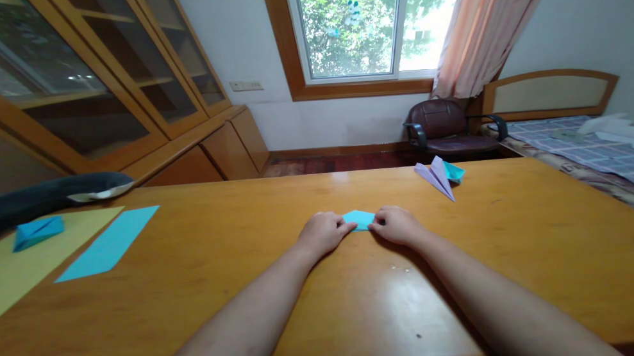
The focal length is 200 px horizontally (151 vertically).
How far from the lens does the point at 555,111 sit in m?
1.371

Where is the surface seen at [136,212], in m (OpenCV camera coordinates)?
(-0.464, 0.116, 0.611)

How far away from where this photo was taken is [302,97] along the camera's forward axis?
5.230 feet

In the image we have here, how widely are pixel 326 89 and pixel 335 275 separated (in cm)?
162.3

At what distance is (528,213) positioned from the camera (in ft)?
1.298

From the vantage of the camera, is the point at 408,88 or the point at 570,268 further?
the point at 408,88

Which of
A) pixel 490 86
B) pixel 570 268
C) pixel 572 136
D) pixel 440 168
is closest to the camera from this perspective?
pixel 570 268

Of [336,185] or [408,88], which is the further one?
[408,88]

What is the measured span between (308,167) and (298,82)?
0.980 meters

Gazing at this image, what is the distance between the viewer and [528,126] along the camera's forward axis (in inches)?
53.25

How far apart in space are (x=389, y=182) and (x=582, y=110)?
2345 mm

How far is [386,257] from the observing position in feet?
1.267

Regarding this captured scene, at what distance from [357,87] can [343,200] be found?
144.3 centimetres

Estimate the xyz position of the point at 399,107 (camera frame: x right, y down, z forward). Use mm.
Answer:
(724, -830, 1612)

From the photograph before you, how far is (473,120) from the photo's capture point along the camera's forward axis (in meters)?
1.436

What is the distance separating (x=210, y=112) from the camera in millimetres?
1396

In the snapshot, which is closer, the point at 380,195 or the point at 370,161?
the point at 380,195

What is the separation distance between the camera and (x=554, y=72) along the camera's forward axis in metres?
1.139

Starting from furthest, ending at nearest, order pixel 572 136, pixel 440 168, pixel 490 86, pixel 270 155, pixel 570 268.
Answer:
pixel 270 155, pixel 490 86, pixel 572 136, pixel 440 168, pixel 570 268

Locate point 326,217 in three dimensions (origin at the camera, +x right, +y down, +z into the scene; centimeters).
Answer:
(2.1, 10.3, 41.5)

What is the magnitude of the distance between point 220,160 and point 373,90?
131.5 cm

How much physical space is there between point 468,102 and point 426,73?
485mm

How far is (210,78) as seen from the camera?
1447 mm
